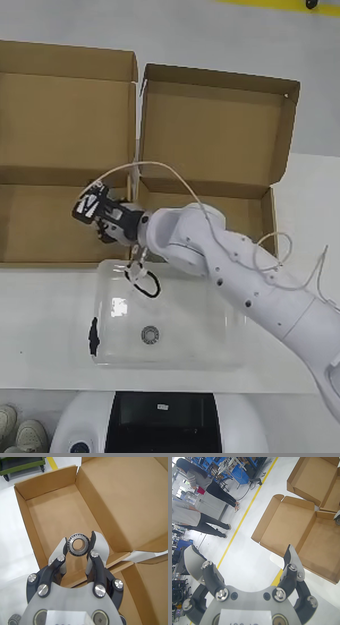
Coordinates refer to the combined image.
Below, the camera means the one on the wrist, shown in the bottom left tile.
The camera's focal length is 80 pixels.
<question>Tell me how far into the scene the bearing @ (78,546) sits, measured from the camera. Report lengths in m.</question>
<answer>0.234 m.</answer>
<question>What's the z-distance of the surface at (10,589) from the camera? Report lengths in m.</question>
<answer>0.189 m.</answer>
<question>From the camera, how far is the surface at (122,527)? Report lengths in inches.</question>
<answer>7.8 in.</answer>
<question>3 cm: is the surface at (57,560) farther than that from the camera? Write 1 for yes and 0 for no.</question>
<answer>1</answer>
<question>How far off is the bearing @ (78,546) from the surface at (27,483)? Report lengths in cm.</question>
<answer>24.6 cm.</answer>
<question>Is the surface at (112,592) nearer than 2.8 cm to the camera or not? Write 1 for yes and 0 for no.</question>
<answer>0</answer>
